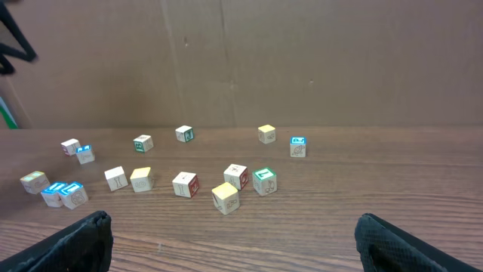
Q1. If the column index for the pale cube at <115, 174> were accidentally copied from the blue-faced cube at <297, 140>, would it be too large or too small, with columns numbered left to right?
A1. Too large.

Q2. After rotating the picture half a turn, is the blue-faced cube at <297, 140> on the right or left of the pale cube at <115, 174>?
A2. Left.

